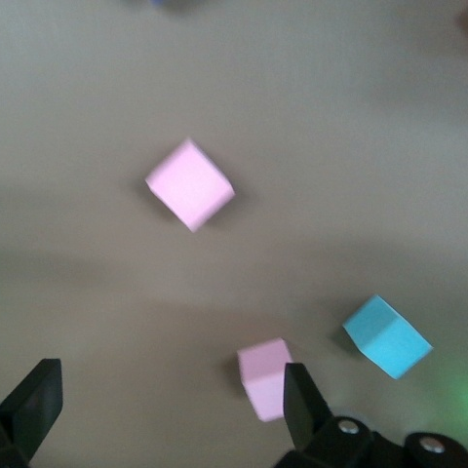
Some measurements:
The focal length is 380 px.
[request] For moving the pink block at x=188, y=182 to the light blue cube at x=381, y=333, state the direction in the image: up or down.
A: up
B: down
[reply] B
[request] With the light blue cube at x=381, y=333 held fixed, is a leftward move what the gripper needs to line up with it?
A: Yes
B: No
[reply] B
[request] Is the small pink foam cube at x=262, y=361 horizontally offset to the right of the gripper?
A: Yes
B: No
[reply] A
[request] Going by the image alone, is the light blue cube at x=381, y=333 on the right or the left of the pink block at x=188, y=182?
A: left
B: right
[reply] B
